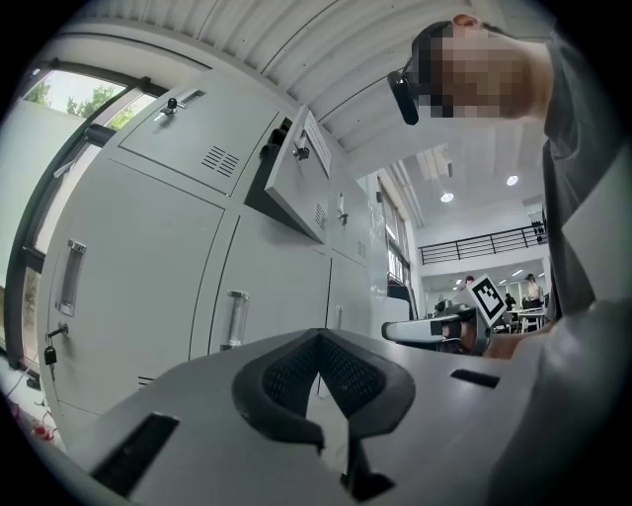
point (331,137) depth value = 54.4 in
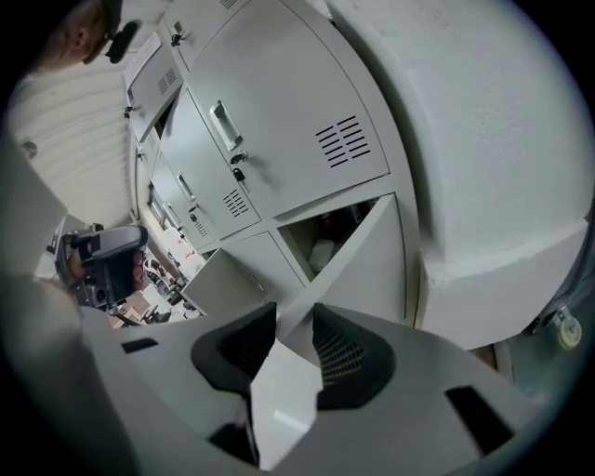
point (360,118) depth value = 6.3 in
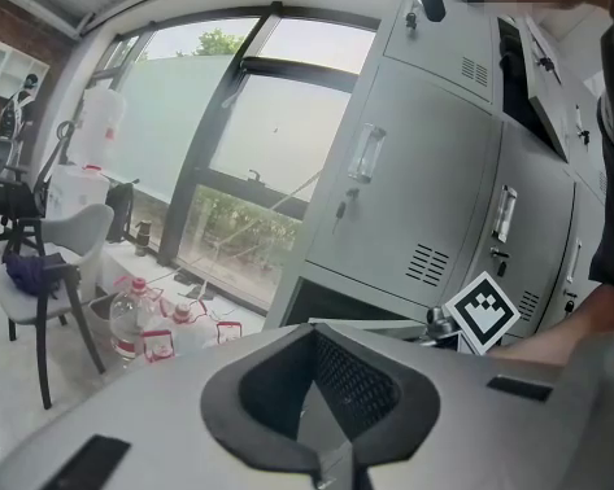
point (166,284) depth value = 39.0 in
